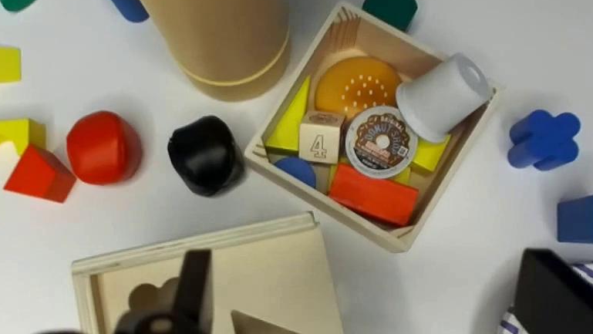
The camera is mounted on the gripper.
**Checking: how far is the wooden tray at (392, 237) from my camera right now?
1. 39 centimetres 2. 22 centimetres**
1

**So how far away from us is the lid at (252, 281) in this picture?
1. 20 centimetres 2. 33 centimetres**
2

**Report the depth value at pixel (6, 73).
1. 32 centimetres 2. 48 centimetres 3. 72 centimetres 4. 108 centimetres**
2

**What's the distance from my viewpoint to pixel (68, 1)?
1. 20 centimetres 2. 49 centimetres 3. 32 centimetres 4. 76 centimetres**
2

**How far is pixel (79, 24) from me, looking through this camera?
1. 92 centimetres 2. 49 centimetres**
2

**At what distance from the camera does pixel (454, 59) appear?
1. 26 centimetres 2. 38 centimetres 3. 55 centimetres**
2

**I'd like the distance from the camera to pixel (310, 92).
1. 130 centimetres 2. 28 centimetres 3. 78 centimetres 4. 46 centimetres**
4

